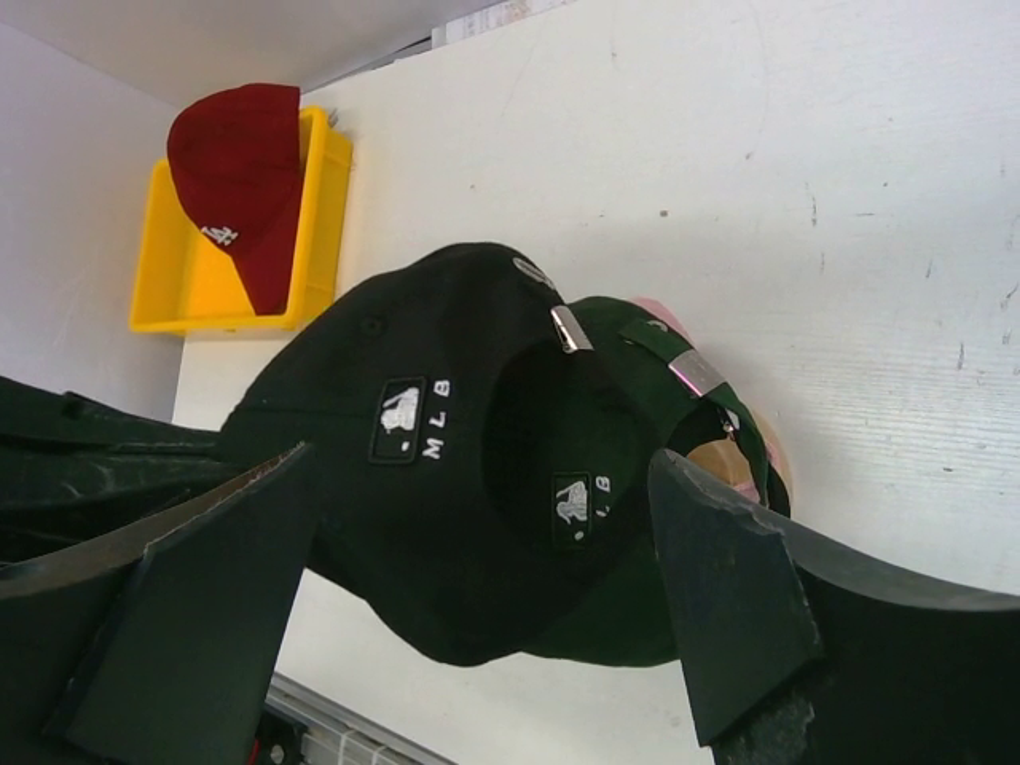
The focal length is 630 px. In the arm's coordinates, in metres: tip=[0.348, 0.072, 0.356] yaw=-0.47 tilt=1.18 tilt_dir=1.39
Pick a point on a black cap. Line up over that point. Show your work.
Black cap: pixel (483, 458)
Where the gripper would land: (781, 500)
Error right in the image ~ -0.029 m
Error up in the image ~ 0.006 m
Image right, in the arm's axes = (cos(yaw), sin(yaw)) = (cos(-0.47), sin(-0.47)) = (0.892, -0.453)
Image up, in the arm's axes = (-sin(yaw), cos(yaw)) = (0.453, 0.892)
Move = error right * image right + error up * image up = -0.029 * (0.892, -0.453) + 0.006 * (0.453, 0.892) = (-0.023, 0.018) m
Goal = tip + move = (0.348, 0.072) + (-0.023, 0.018) = (0.325, 0.090) m
Length of the move = sqrt((-0.023)**2 + 0.018**2) = 0.029 m
Lined up to begin with (within 0.02 m)? 0.029 >= 0.02, so no
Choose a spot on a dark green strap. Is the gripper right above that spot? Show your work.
Dark green strap: pixel (654, 335)
Where the gripper would land: (781, 500)
Error right in the image ~ -0.010 m
Error up in the image ~ 0.069 m
Image right, in the arm's axes = (cos(yaw), sin(yaw)) = (cos(-0.47), sin(-0.47)) = (0.892, -0.453)
Image up, in the arm's axes = (-sin(yaw), cos(yaw)) = (0.453, 0.892)
Move = error right * image right + error up * image up = -0.010 * (0.892, -0.453) + 0.069 * (0.453, 0.892) = (0.022, 0.066) m
Goal = tip + move = (0.348, 0.072) + (0.022, 0.066) = (0.370, 0.138) m
Length of the move = sqrt(0.022**2 + 0.066**2) = 0.070 m
Lined up (within 0.02 m)? 0.070 >= 0.02, so no
